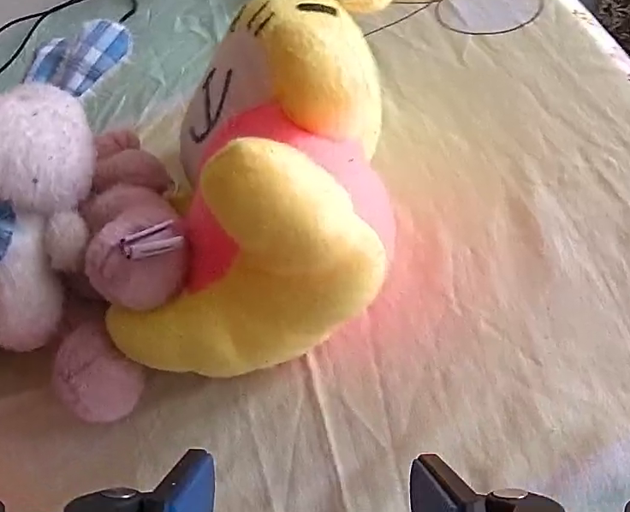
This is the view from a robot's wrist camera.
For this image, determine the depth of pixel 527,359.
Approximately 0.230 m.

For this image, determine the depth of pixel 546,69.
Approximately 0.319 m.

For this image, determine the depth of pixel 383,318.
Approximately 0.262 m.

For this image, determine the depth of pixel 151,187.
Approximately 0.279 m.

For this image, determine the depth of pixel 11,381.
Approximately 0.314 m.

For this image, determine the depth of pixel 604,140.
Approximately 0.279 m.

